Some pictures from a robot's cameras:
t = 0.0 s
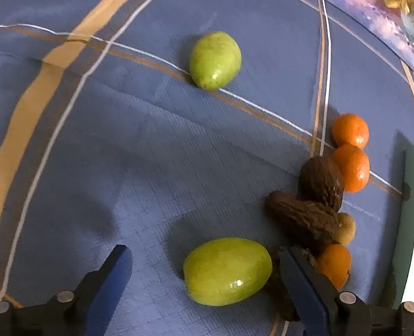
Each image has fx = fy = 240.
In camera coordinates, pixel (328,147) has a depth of nineteen centimetres.
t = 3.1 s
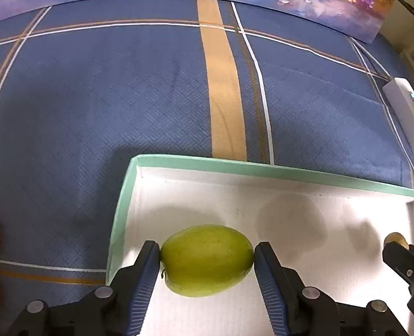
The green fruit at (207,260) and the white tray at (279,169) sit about seven centimetres from each other.
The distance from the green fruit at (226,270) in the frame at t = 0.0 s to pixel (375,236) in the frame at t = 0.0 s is seventeen centimetres.
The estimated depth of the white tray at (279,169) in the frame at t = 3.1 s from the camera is fourteen centimetres.
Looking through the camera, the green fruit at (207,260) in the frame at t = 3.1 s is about ten centimetres away.
